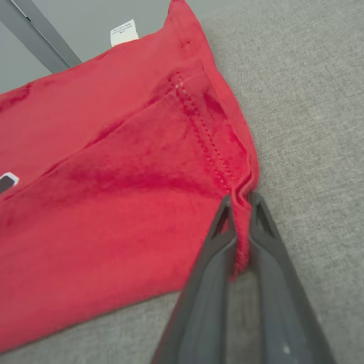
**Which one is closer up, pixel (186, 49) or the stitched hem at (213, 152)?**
the stitched hem at (213, 152)

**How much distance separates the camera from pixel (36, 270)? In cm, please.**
approximately 11.5 cm

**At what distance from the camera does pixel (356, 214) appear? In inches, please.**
approximately 3.1 in

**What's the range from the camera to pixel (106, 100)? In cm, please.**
approximately 16.9 cm

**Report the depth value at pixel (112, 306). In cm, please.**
approximately 9.7 cm

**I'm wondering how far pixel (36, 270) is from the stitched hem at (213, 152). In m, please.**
approximately 0.088 m

